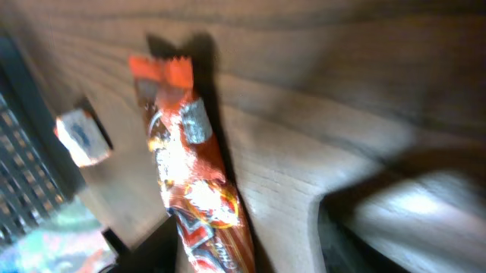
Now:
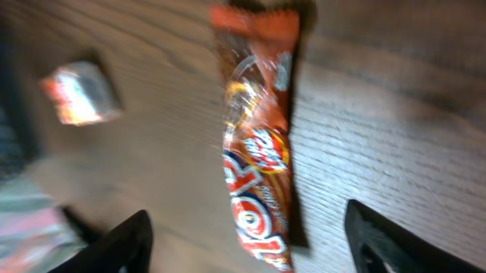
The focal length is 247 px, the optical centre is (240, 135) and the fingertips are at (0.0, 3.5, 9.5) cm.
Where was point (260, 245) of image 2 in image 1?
out of view
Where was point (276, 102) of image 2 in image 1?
[195, 157]
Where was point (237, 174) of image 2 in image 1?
[187, 231]
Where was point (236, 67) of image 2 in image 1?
[148, 123]
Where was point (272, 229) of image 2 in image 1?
out of view
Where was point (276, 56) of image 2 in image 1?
[177, 108]
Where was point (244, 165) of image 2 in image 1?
[193, 221]
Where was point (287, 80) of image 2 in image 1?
[203, 129]
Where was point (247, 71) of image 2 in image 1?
[155, 128]
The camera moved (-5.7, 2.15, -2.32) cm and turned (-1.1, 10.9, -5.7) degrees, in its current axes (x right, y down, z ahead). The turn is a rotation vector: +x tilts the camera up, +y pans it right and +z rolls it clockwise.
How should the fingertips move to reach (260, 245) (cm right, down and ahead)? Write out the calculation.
In image 1: out of view, so can't triangulate
Depth ≈ 16.0 cm
Right of the camera = (x − centre x) × depth ÷ focal length = (260 − 240) × 16.0 ÷ 247 = 1.3 cm
Down from the camera = (y − centre y) × depth ÷ focal length = (245 − 135) × 16.0 ÷ 247 = 7.1 cm
From the fingertips = (right, down, depth) − fingertips = (1.3, 7.1, 16.0) − (0.0, 3.5, 9.5) = (1.3, 3.6, 6.5) cm
Is that point where the fingertips would close? no
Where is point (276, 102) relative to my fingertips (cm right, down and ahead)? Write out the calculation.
In image 1: (195, 157)
Lens distortion: small
Without the rotation = (195, 157) rotated by (1.1, -10.9, 5.7) degrees = (142, 146)
Parallax in x = 142 − 276 = -134 px
Pixels from centre = 142 − 240 = -98 px
Depth = (focal length × move right − pixels from centre × move ahead) ÷ parallax = (247 × (-5.7) − (-98) × (-2.32)) ÷ (-134) = (-1407.9 − 227.36) ÷ (-134) = -1635.26 ÷ (-134) = 12.2 cm
Right of the camera = (x − centre x) × depth ÷ focal length = (276 − 240) × 12.2 ÷ 247 = 1.8 cm
Down from the camera = (y − centre y) × depth ÷ focal length = (102 − 135) × 12.2 ÷ 247 = -1.6 cm
From the fingertips = (right, down, depth) − fingertips = (1.8, -1.6, 12.2) − (0.0, 3.5, 9.5) = (1.8, -5.1, 2.7) cm
Is that point where the fingertips would close? no
